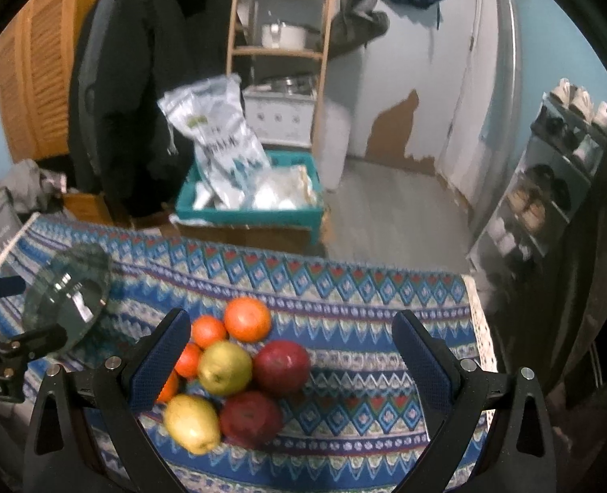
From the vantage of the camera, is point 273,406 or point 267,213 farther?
point 267,213

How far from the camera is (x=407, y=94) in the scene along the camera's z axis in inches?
49.04

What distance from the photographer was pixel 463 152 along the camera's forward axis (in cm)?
132.1

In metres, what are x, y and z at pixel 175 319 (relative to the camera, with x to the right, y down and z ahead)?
(-0.053, 0.031, 0.090)

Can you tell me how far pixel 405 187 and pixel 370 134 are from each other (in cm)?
42.0

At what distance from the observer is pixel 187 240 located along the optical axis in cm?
40.3

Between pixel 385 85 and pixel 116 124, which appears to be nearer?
pixel 116 124

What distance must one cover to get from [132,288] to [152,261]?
60mm

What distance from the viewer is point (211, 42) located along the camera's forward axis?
20.89 inches

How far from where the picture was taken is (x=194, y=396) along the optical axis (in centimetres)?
22.6

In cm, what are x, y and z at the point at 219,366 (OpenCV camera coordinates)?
(-8.7, 12.6, 22.6)

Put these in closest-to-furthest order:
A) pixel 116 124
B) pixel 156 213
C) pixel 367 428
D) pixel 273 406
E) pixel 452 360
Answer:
pixel 452 360
pixel 273 406
pixel 367 428
pixel 116 124
pixel 156 213

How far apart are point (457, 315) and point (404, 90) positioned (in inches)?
56.80

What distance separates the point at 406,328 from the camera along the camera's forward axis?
0.313 feet

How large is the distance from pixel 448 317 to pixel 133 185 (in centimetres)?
85.3

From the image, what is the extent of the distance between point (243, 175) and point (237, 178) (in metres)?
0.017

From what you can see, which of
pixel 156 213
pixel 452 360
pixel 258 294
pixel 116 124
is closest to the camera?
pixel 452 360

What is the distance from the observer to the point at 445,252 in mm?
1056

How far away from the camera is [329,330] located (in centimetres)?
35.1

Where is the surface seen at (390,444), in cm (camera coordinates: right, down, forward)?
(11.7, 25.7, 23.0)

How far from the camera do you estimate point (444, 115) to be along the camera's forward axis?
4.287 ft

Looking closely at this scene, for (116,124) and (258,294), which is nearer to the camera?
(258,294)

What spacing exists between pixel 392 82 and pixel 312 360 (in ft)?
5.106
